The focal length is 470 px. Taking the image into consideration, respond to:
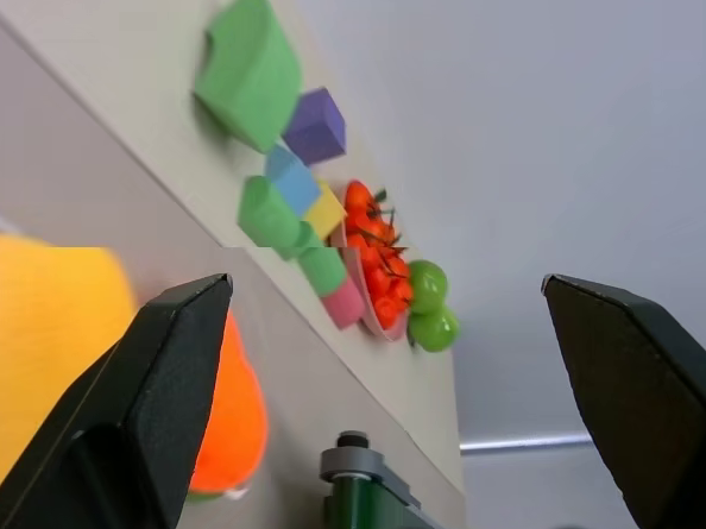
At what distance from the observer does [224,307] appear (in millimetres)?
100

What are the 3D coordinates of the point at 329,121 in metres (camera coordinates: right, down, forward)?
(-0.021, -0.131, 0.428)

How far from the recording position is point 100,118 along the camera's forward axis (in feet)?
0.764

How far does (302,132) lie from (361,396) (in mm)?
266

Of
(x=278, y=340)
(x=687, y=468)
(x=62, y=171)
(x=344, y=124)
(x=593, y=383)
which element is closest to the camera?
(x=687, y=468)

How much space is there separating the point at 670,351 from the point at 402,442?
53.2cm

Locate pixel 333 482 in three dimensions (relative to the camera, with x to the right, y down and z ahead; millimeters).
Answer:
(-11, 126, 269)

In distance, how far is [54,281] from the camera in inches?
5.60

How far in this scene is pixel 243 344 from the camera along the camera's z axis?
0.305 metres

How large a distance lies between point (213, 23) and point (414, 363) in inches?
20.18

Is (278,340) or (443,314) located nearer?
(278,340)

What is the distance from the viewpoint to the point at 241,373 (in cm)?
22.1

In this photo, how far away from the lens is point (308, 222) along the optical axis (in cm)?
39.0

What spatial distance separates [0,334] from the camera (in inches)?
4.88

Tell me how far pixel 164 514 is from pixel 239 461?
0.514 ft

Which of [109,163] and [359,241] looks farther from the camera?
[359,241]

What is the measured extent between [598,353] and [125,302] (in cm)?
15.2

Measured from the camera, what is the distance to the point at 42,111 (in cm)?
20.2

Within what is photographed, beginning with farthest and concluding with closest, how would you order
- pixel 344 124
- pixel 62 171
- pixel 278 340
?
pixel 344 124 > pixel 278 340 > pixel 62 171

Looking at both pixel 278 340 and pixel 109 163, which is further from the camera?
pixel 278 340

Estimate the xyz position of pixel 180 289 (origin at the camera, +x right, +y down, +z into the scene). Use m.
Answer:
(-0.033, 0.005, 0.089)

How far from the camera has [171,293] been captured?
8.7 centimetres

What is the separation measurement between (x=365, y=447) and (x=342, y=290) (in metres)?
0.176
